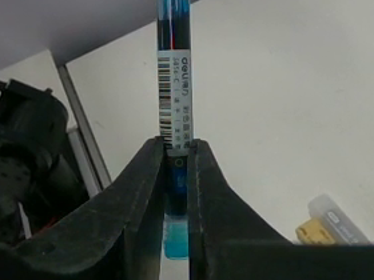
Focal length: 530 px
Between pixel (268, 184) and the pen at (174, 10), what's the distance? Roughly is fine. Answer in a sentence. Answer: The distance from pixel (268, 184) to the pen at (174, 10) is 16 inches.
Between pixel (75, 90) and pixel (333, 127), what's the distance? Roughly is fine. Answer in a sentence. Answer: The distance from pixel (75, 90) to pixel (333, 127) is 14 inches.
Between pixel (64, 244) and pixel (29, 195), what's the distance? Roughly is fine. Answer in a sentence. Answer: The distance from pixel (64, 244) to pixel (29, 195) is 18 inches.
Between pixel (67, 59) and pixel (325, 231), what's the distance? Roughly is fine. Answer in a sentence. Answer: The distance from pixel (67, 59) to pixel (325, 231) is 20 inches.
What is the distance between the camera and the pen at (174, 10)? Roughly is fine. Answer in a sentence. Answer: Along the camera's viewing axis, the pen at (174, 10) is 6 inches out.
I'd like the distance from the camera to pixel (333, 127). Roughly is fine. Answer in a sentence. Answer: The range from the camera to pixel (333, 127) is 22 inches.
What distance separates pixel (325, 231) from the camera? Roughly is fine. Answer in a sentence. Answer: The distance from the camera to pixel (325, 231) is 19 inches.
